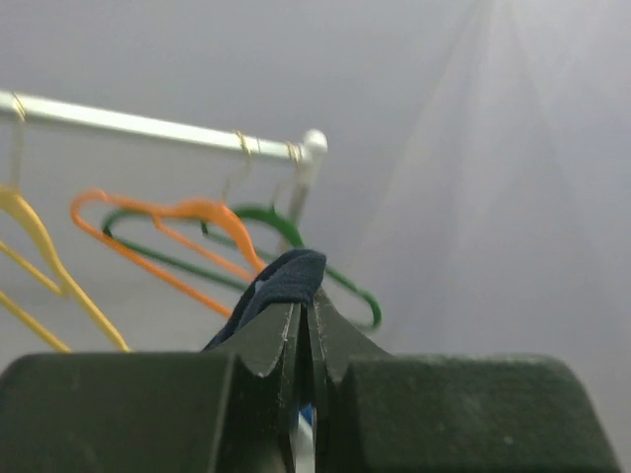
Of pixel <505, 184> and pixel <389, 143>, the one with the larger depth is pixel <389, 143>.
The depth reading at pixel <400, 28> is 76.4 cm.
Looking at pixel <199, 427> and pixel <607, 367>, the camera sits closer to pixel <199, 427>.
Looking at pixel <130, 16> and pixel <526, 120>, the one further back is pixel <526, 120>.
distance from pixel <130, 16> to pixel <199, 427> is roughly 60.4 cm
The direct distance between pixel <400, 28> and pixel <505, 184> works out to 37.7 cm.
